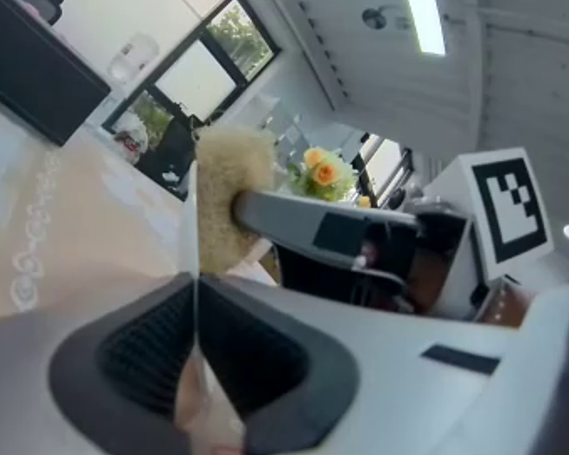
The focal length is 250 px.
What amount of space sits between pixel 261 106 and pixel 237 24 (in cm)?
100.9

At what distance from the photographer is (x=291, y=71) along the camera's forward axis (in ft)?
8.624

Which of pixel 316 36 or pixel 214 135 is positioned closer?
pixel 214 135

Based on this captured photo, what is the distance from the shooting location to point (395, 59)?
2.225 metres

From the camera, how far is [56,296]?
0.103 meters

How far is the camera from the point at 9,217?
0.096 metres

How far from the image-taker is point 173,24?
177.4 centimetres

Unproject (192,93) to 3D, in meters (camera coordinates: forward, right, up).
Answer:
(2.313, -0.933, 1.419)

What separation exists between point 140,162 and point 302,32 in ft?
7.400

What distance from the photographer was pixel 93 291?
133 mm

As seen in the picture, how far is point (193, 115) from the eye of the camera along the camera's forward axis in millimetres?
2243

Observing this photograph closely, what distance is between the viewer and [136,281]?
185 millimetres

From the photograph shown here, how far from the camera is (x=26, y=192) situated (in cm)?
12.0

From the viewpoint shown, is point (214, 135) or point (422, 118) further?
point (422, 118)

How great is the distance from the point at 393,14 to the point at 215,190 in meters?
2.584

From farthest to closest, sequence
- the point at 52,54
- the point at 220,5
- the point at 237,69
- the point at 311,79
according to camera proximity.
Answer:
1. the point at 311,79
2. the point at 237,69
3. the point at 220,5
4. the point at 52,54

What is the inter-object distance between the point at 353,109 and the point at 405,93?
82.2 cm

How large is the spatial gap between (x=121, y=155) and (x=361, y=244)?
2.330 metres

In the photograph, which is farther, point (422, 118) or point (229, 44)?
point (422, 118)

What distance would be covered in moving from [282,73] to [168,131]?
1515mm

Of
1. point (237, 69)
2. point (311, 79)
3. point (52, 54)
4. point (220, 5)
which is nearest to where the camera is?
point (52, 54)

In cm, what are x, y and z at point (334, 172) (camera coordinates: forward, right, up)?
(47.1, 9.4, 9.7)

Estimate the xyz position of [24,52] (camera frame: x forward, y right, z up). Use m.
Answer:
(0.119, -0.247, 0.159)
